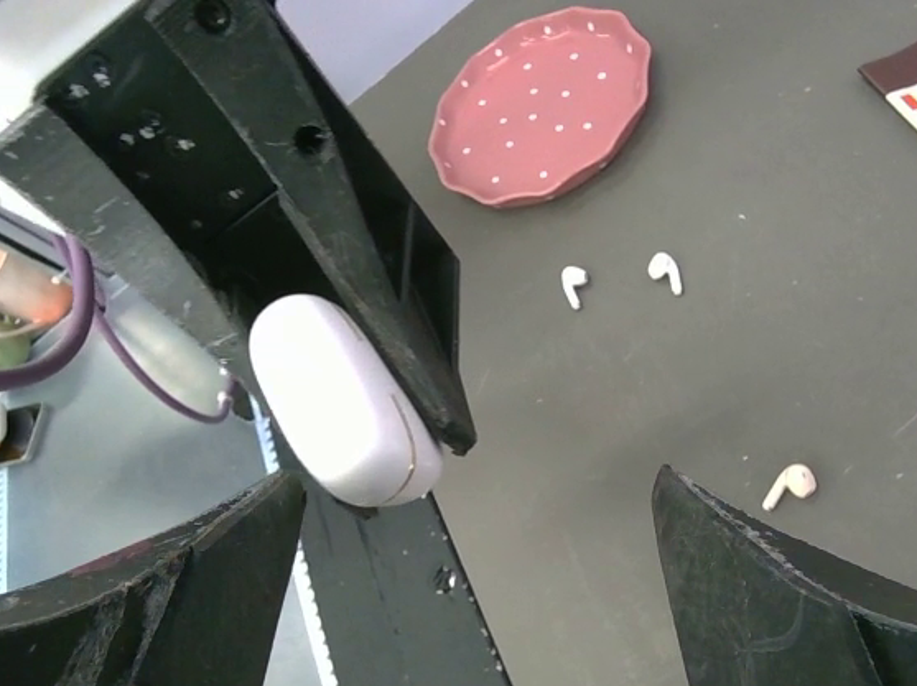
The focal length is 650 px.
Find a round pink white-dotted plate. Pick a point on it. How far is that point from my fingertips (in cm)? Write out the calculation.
Where the fingertips would meet: pixel (477, 487), depth ≈ 14.9 cm
Round pink white-dotted plate: pixel (544, 99), depth ≈ 54.4 cm
Ahead = object depth − fingertip depth = 54.4 − 14.9 = 39.5 cm
Right of the fingertips ≈ 4.7 cm
Down from the fingertips ≈ -27.5 cm
Distance = √(ahead² + right² + down²) = √(39.5² + 4.7² + (-27.5)²) = 48.4 cm
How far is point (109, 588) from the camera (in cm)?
8.1
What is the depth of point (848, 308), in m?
0.383
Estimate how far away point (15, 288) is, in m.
0.736
